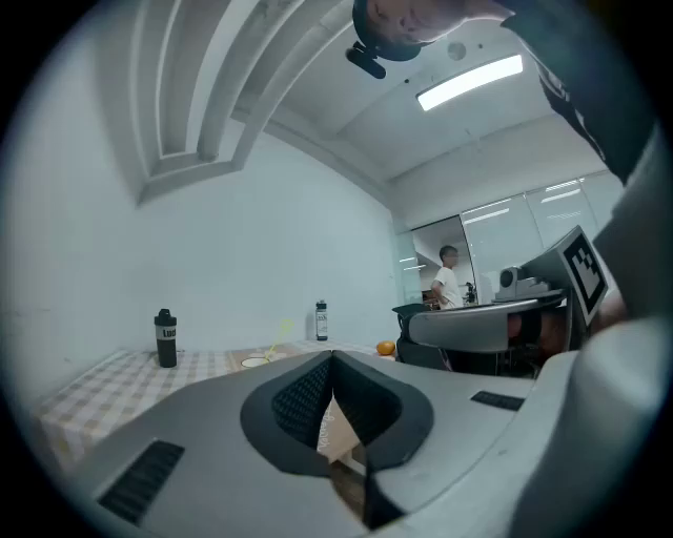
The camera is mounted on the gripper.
- What depth does the camera see the spot at (413, 251) at in feet? Roughly is fine. Format: JSON
- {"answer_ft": 8}
- Where along the depth axis is the spot at (394, 194), counting from the camera in feet? Roughly is fine. Format: JSON
- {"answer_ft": 10}
- distance camera the spot at (388, 242)
Use feet. Roughly is fine. Format: JSON
- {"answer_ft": 7}
- closer one? the spot at (410, 216) / the spot at (286, 137)
Format: JSON
- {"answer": "spot at (286, 137)"}
- Can you tell how far the spot at (315, 316) is from the camera in feet? Roughly is fine. Format: JSON
- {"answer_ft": 3}
- dist the spot at (286, 137) to the spot at (410, 216) in feet? Roughly is fine. Format: JSON
- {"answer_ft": 8}
- Say whether the spot at (453, 321) is located less than 0.1 ft from the camera that shot this. Format: JSON
- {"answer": false}
- Estimate the true distance between the spot at (394, 194) and the spot at (388, 242). Use feet. Roughly is fine. Format: JSON
- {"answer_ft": 5}
